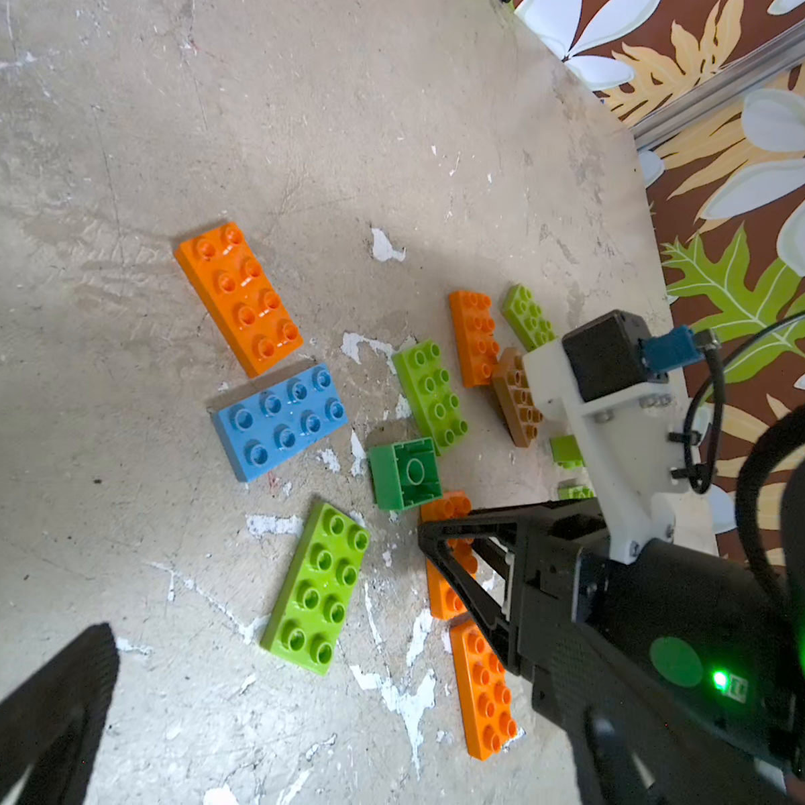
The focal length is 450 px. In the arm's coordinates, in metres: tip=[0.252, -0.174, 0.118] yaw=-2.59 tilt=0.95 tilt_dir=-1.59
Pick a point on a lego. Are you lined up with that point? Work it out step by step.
Lego: pixel (315, 585)
Where the gripper would land if lowered vertically: (175, 599)
Offset right in the image ≈ 0.059 m
Offset up in the image ≈ 0.002 m
Image right, in the arm's axes = (cos(yaw), sin(yaw)) = (cos(-2.59), sin(-2.59)) = (-0.852, -0.524)
Image up, in the arm's axes = (-sin(yaw), cos(yaw)) = (0.524, -0.852)
Move = offset right × image right + offset up × image up = 0.059 × (-0.852, -0.524) + 0.002 × (0.524, -0.852) = (-0.049, -0.033) m
Target = tip + move = (0.252, -0.174) + (-0.049, -0.033) = (0.203, -0.207) m
Distance to move = √((-0.049)² + (-0.033)²) = 0.059 m
Lined up (within 0.02 m)? 0.059 ≥ 0.02, so no
